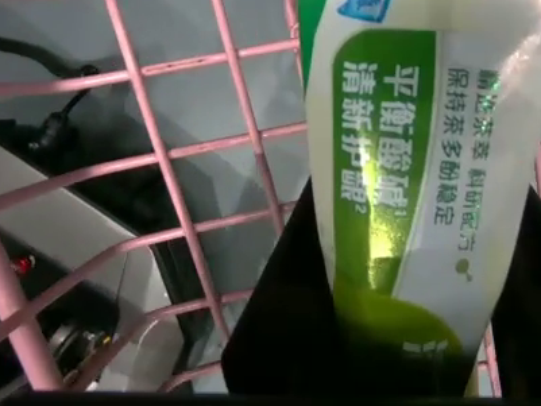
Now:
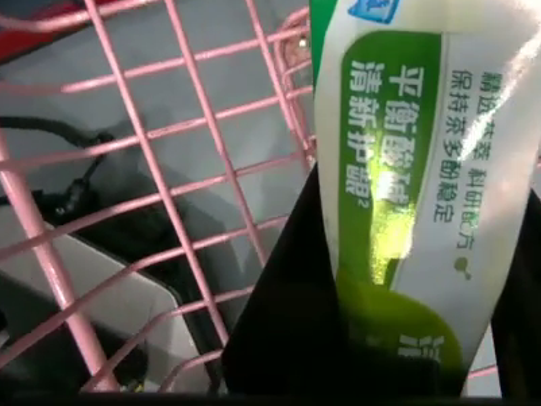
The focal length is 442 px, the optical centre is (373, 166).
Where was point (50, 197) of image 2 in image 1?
[23, 129]
